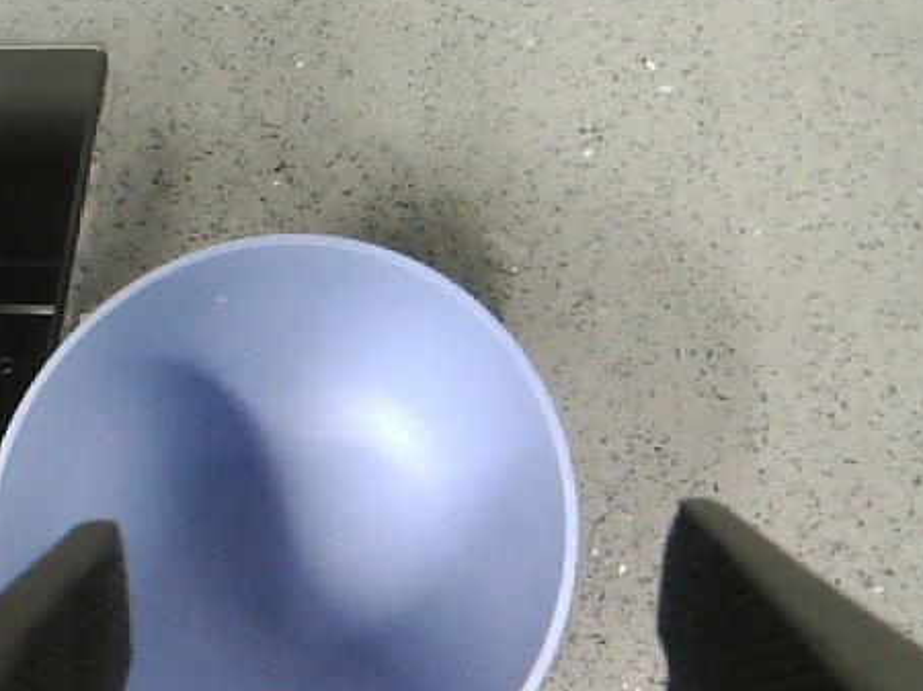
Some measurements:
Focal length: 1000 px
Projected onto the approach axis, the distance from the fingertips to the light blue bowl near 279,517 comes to 6.7 inches.
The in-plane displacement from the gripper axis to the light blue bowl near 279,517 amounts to 1.4 inches left and 3.9 inches down.
